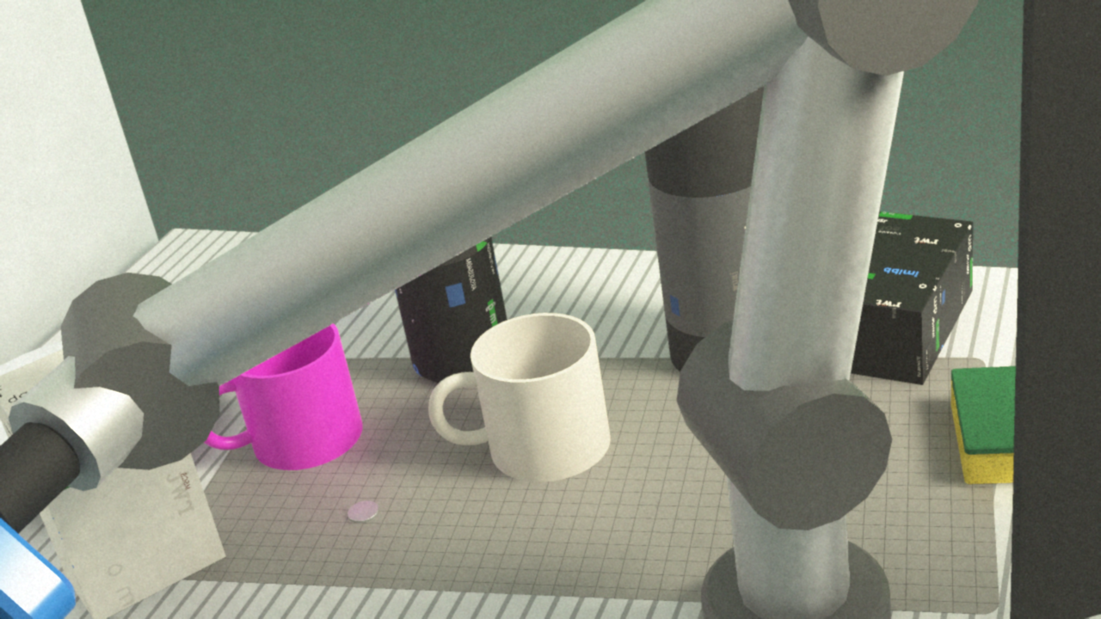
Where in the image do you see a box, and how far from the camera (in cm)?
[912, 295], 101.9 cm

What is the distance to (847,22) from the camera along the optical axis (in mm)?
619

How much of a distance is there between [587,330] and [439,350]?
14.9 cm

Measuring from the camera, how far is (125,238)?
1427mm

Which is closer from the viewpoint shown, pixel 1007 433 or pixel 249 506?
pixel 1007 433

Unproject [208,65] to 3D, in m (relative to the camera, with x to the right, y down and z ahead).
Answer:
(-0.878, -0.626, 3.705)

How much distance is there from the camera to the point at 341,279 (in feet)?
2.444

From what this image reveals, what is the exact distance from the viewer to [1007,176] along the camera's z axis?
257.1 centimetres

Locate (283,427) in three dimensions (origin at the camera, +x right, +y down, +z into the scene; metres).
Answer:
(-0.192, 0.085, 1.037)

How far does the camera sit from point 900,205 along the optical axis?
2.540 m

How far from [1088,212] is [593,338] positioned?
17.93 inches

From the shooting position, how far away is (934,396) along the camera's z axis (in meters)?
1.019

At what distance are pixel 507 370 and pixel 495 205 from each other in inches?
13.53

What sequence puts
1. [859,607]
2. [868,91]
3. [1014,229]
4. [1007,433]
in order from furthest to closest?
1. [1014,229]
2. [1007,433]
3. [859,607]
4. [868,91]

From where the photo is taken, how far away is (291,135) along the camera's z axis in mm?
3225

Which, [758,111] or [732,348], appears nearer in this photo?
[732,348]

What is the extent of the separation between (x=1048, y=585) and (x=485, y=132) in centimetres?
34.3

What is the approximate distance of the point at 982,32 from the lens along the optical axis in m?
3.149
